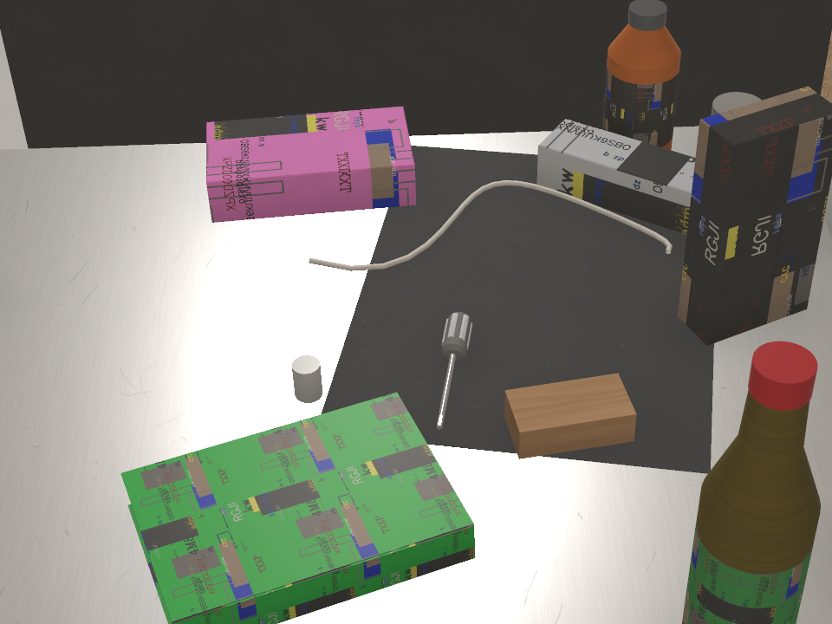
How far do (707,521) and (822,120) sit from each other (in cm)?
34.2

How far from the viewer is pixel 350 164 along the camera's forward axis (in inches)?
45.65

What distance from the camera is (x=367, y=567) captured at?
0.858m

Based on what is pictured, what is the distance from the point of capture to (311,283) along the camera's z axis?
110.7 cm

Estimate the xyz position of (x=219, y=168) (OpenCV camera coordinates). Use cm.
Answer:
(-15.7, -11.5, 116.0)

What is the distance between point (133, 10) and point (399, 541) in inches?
34.18

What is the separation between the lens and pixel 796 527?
2.346ft

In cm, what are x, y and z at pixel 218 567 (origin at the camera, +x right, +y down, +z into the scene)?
(-11.6, 15.0, 85.3)

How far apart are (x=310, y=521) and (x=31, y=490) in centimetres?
20.0

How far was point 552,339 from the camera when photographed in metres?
1.049

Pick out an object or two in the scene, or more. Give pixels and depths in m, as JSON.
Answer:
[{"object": "book", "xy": [297, 517], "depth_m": 0.881}, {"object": "cap", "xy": [307, 379], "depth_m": 0.990}]

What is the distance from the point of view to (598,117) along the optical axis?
163.9 centimetres

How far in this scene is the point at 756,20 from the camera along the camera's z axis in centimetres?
156.5

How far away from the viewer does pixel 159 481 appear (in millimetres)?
908

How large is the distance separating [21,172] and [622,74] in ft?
1.682

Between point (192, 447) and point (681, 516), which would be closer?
point (681, 516)

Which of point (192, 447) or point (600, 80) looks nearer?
point (192, 447)

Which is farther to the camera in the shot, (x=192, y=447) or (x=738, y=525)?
(x=192, y=447)
